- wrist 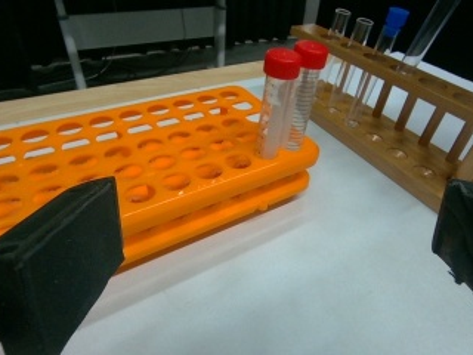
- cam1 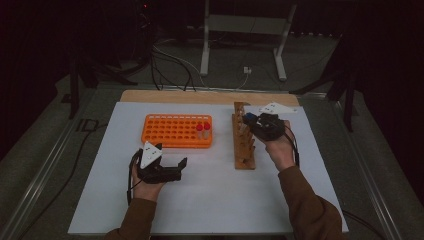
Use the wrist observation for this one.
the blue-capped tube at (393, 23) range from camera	10.6 in
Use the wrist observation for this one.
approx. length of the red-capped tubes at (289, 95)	2.8 in
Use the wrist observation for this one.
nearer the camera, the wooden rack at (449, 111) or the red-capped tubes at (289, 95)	the red-capped tubes
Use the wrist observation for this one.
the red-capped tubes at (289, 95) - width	0.8 in
